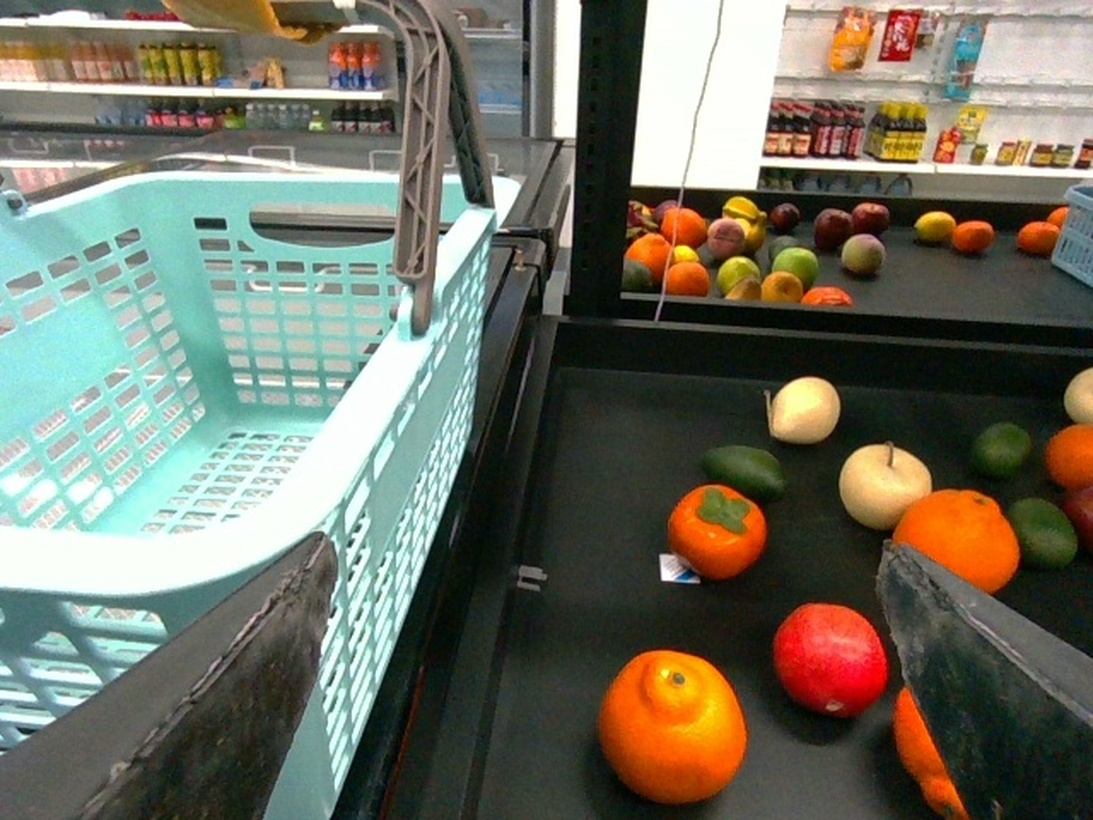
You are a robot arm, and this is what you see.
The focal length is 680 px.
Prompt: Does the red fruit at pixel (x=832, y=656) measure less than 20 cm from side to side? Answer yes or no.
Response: Yes

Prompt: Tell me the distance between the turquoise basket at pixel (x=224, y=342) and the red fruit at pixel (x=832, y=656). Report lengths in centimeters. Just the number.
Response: 50.8

